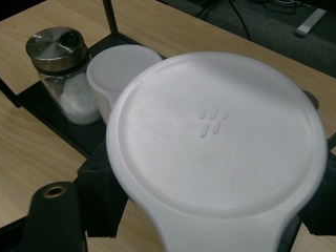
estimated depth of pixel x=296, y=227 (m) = 0.229
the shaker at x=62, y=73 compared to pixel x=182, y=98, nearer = pixel x=182, y=98
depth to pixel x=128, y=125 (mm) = 71
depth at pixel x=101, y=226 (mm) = 74
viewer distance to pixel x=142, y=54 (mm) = 189
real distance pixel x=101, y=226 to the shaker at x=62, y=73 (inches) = 7.8
